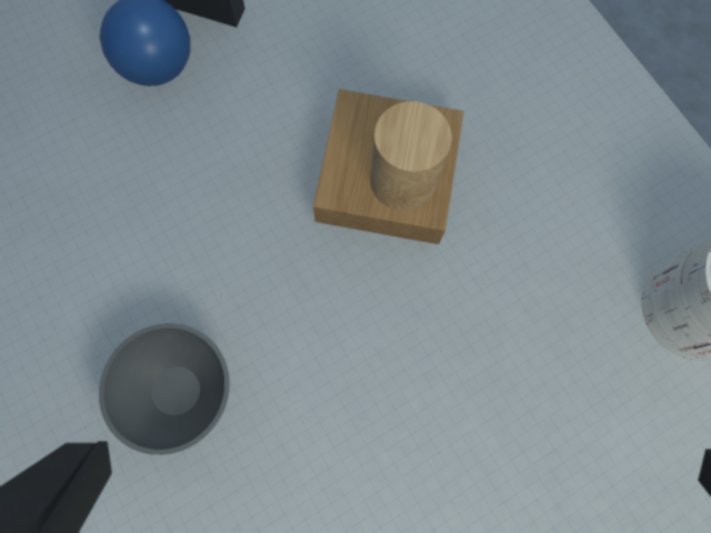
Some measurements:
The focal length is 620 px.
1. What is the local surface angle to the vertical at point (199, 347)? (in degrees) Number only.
34
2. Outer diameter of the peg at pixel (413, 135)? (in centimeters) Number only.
4.8
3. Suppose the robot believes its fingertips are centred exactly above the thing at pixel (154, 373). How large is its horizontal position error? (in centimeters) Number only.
13.4
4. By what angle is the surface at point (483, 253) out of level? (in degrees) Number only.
0
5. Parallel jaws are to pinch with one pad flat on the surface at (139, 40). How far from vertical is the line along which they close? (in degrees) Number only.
36
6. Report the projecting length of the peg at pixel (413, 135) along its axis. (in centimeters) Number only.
6.8
